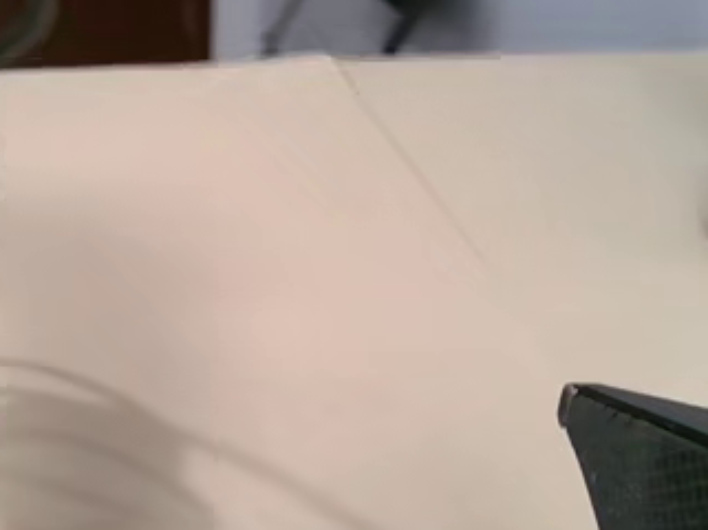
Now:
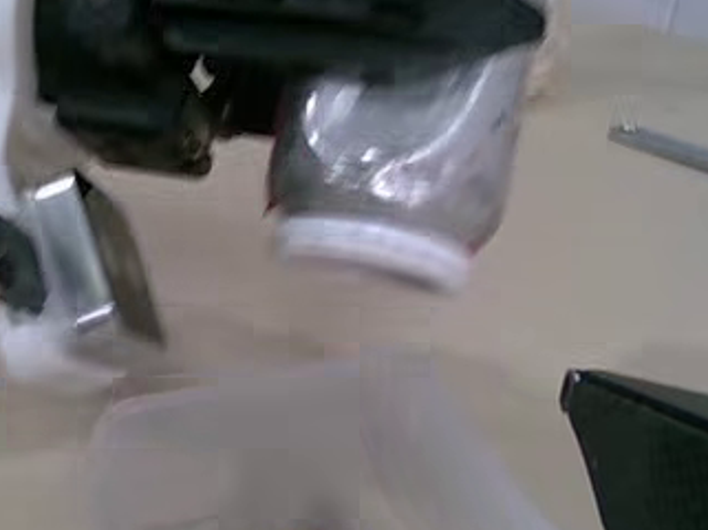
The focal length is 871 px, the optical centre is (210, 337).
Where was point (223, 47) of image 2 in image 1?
moved
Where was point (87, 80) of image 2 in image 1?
moved
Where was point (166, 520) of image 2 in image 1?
out of view
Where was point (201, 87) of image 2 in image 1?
moved
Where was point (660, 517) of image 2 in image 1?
on the gripper
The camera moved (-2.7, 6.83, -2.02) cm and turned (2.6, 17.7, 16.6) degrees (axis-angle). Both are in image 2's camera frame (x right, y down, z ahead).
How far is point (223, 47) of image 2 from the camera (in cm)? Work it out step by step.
Same point in image 1: it moved, so can't triangulate
Estimated depth ≈ 16.4 cm
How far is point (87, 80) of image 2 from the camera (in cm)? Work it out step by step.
Same point in image 1: it moved, so can't triangulate
Estimated depth ≈ 17.4 cm
